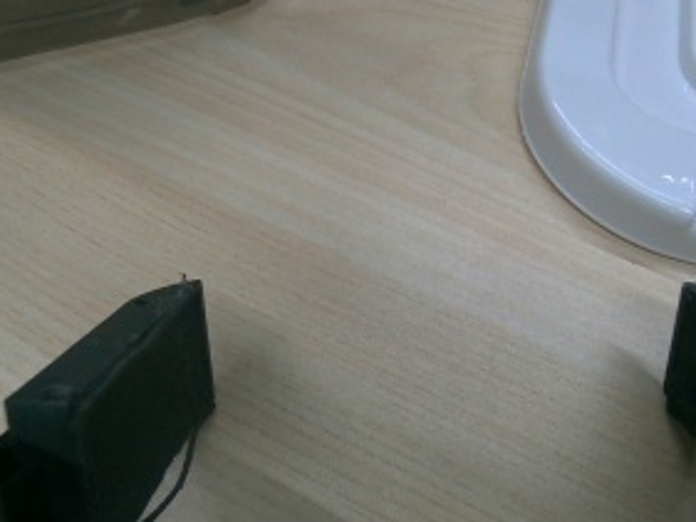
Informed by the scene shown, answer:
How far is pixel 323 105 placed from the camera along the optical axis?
0.14m

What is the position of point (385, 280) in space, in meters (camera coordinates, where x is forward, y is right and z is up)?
(0.111, 0.008, -0.004)

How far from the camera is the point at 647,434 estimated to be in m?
0.09

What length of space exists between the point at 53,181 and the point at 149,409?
0.273 feet

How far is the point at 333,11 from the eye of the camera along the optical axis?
155mm

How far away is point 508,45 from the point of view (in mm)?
144

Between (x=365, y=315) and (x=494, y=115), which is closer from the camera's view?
(x=365, y=315)

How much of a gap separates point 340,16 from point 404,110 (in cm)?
4.1

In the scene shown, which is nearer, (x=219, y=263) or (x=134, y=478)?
(x=134, y=478)

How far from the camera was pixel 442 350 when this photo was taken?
10.3cm

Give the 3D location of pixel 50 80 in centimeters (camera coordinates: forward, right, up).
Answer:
(14.8, -7.7, 4.7)

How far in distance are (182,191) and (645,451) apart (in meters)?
0.11

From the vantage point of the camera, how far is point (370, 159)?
0.13 meters

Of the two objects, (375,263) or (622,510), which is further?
(375,263)

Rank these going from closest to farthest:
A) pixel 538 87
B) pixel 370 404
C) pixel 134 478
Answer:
pixel 134 478
pixel 370 404
pixel 538 87

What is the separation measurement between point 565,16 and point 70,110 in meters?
0.13

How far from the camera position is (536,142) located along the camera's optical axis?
121 millimetres

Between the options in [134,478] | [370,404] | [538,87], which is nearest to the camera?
[134,478]

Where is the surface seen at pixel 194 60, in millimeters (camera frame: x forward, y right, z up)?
(148, -41, 54)

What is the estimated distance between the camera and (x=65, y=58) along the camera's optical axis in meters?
0.15

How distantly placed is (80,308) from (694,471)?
0.394 ft

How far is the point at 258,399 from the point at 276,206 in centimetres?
4.4

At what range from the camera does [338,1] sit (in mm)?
157
